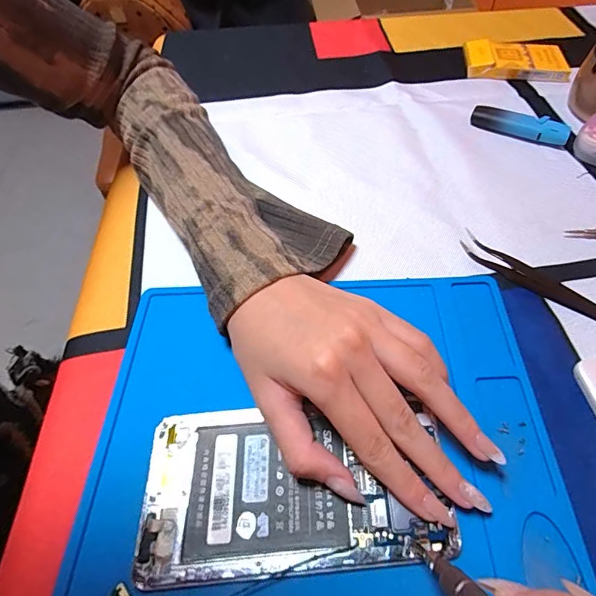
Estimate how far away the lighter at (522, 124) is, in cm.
37.1
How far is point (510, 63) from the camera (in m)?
0.43
